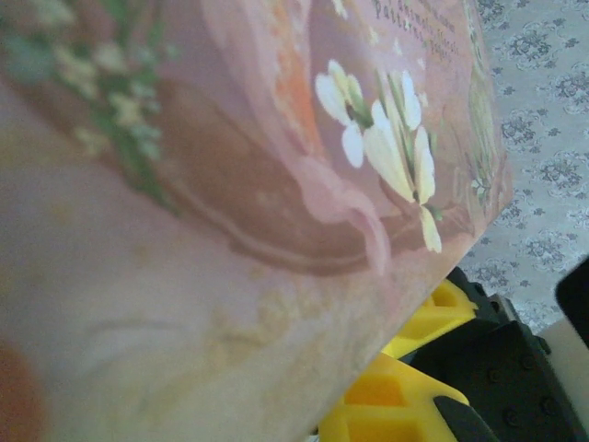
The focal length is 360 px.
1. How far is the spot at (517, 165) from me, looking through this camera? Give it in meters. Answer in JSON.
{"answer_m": 0.540}
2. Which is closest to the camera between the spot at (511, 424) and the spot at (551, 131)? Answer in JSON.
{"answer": "spot at (511, 424)"}
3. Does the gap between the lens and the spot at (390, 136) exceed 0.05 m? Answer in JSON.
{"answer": true}
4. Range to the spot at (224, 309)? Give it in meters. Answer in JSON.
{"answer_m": 0.048}
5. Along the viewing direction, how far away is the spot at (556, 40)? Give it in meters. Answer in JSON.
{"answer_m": 0.487}
